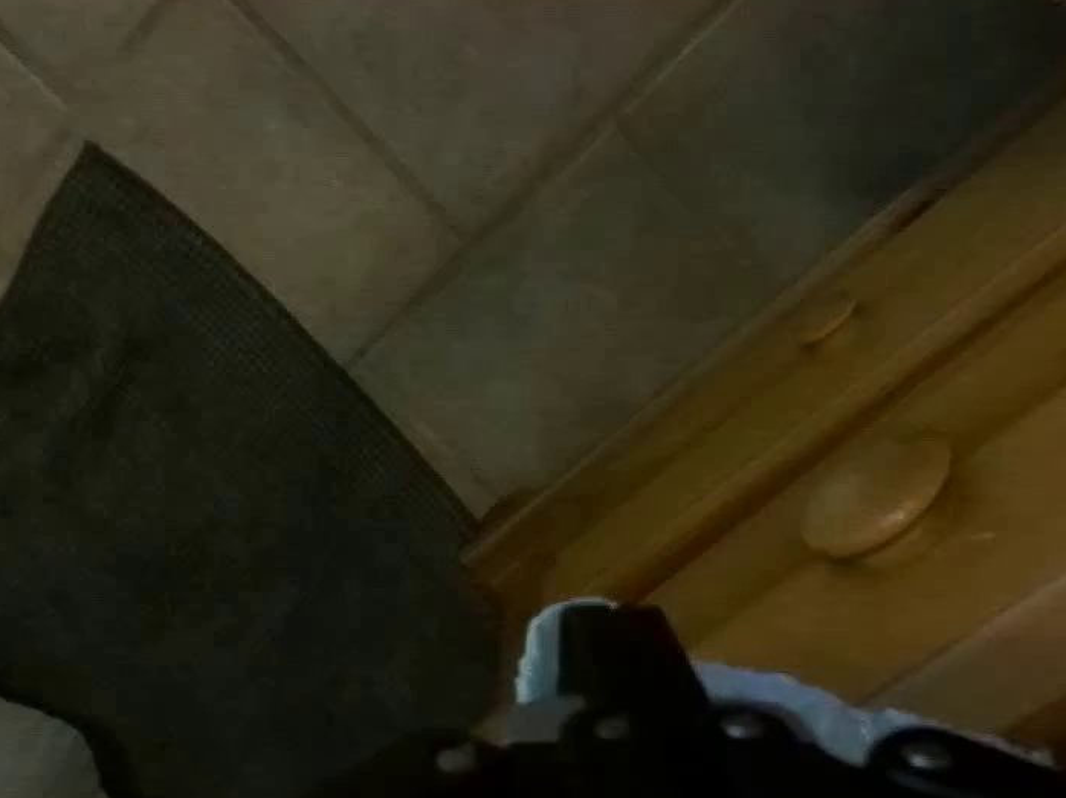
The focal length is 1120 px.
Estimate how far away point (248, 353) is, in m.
1.007
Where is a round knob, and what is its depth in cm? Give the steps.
Position in the image: (880, 487)
Opposite edges: (817, 552), (933, 436)
Apparent span = sqrt((933 - 817)^2 + (552 - 436)^2) = 164 px
True span ≈ 4.2 cm
Distance = focal length * true span / apparent span = 1120 * 4.2 / 164 = 28.7 cm
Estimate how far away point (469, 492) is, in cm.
106.4
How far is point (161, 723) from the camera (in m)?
1.202
